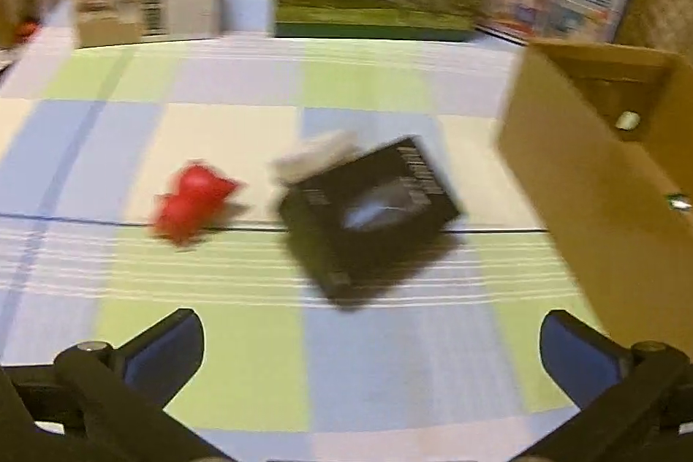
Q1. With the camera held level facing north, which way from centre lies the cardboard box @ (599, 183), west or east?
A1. east

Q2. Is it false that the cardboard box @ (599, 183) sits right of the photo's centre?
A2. no

